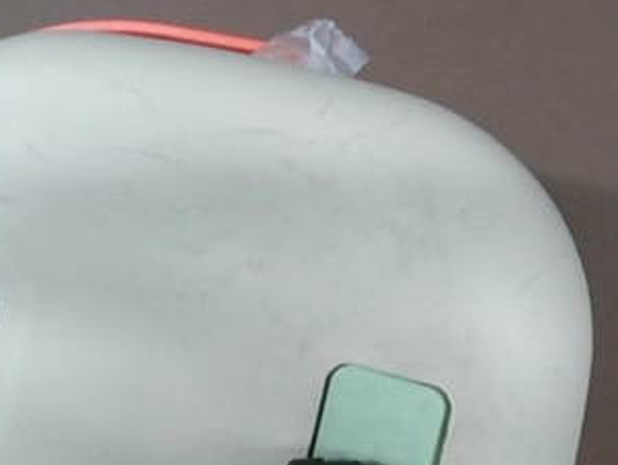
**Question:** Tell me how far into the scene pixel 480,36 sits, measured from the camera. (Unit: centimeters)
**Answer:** Depth: 32.7 cm.

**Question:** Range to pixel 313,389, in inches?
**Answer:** Roughly 6.6 in from the viewpoint.

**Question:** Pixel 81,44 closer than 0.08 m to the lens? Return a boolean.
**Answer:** False

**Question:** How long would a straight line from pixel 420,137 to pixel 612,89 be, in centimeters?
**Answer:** Estimated: 17.9 cm.

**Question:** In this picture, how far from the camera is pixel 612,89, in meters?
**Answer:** It's 0.311 m away.

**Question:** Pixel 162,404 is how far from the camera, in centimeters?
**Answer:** It's roughly 17.6 cm from the lens.

